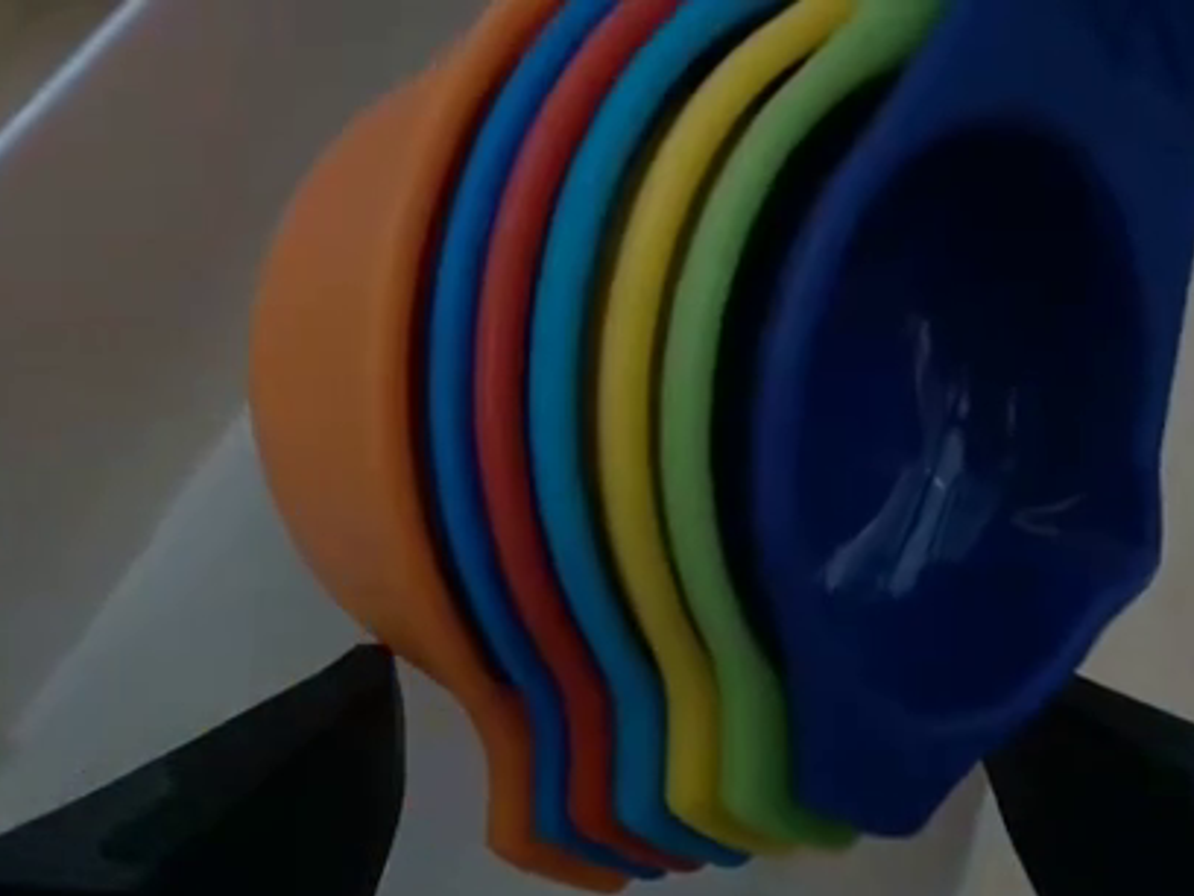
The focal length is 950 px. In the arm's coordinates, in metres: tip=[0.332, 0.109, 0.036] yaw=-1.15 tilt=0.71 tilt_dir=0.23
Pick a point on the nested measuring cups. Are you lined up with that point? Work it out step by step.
Nested measuring cups: pixel (709, 440)
Where the gripper would land if it went straight down: (717, 701)
Gap right in the picture: about -0.012 m
Gap up in the picture: about 0.009 m
Picture right, in the arm's axes = (cos(yaw), sin(yaw)) = (cos(-1.15), sin(-1.15)) = (0.408, -0.913)
Picture up, in the arm's axes = (-sin(yaw), cos(yaw)) = (0.913, 0.408)
Move = gap right * picture right + gap up * picture up = -0.012 * (0.408, -0.913) + 0.009 * (0.913, 0.408) = (0.003, 0.015) m
Goal = tip + move = (0.332, 0.109) + (0.003, 0.015) = (0.335, 0.124) m
Length of the move = sqrt(0.003^2 + 0.015^2) = 0.015 m
Lined up (within 0.02 m)? 0.015 < 0.02, so yes
